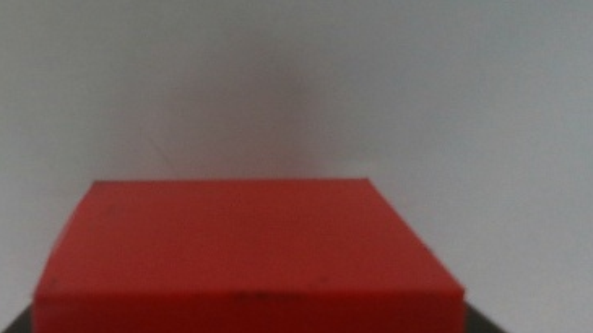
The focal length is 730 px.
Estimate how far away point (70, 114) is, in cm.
13.9
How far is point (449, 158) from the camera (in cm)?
14.2
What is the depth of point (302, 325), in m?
0.088
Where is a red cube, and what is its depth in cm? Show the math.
Position in the image: (247, 301)
Endpoints: (33, 316), (462, 316)
Size in the image = 462 - 33 = 429 px
Real size ≈ 5.2 cm
Depth = focal length · real size / size in the image = 730 · 5.2 / 429 = 8.8 cm
